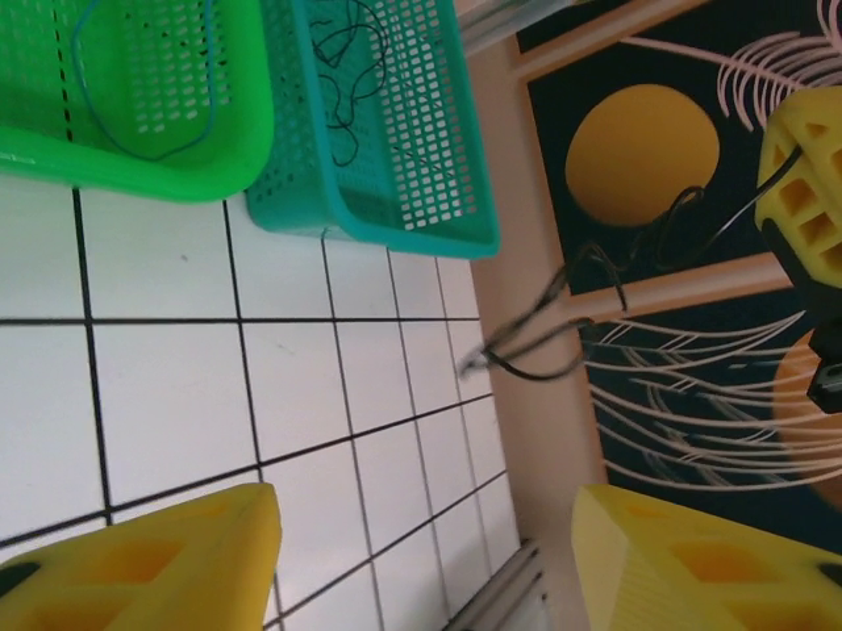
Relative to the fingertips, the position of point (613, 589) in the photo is lower.
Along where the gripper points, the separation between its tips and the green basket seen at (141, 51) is 10.7 in.
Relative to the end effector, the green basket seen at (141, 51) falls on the left.
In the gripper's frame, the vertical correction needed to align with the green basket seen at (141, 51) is 3.1 in up.
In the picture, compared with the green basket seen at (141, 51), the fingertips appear lower.
